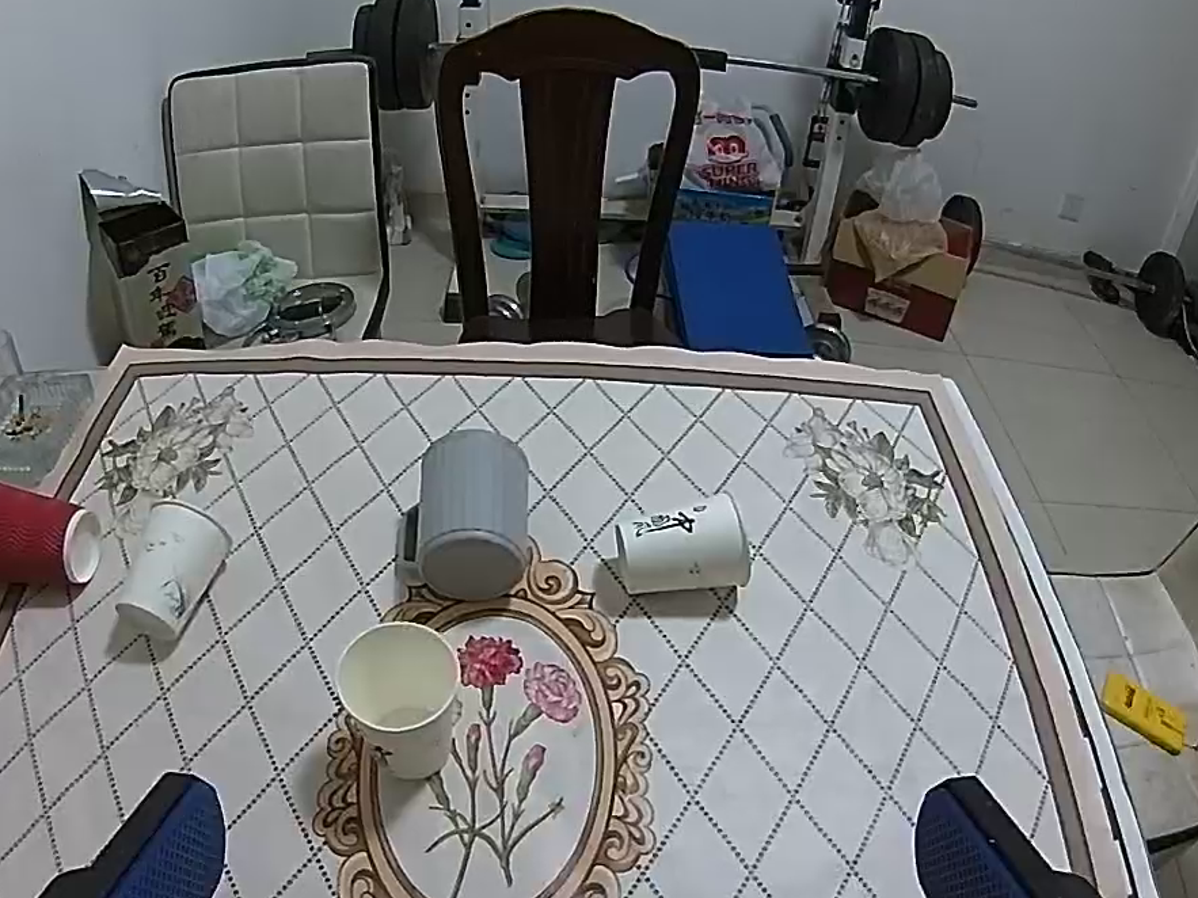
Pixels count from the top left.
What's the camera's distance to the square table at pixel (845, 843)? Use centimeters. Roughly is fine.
49
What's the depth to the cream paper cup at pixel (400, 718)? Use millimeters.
480
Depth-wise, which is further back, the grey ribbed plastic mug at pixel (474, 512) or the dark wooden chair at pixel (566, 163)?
dark wooden chair
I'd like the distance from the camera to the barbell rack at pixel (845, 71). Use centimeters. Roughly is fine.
181
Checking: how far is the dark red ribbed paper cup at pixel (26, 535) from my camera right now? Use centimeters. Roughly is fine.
55
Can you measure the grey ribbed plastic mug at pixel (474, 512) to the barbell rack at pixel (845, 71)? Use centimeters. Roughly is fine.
188
